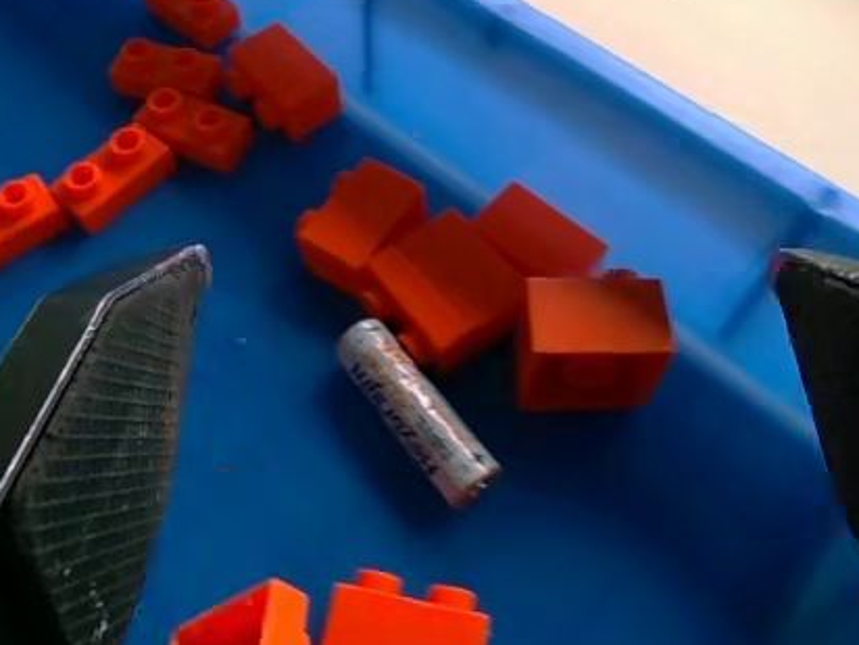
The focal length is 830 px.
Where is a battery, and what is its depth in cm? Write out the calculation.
Position in the image: (420, 416)
Opposite edges: (348, 330), (480, 491)
Size in pixels = √((480 - 348)² + (491 - 330)²) = 208 px
Physical size ≈ 4.5 cm
Depth = focal length × physical size / size in pixels = 830 × 4.5 / 208 = 18.0 cm
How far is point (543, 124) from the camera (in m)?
0.19
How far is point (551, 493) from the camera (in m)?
0.18
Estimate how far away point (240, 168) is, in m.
0.23
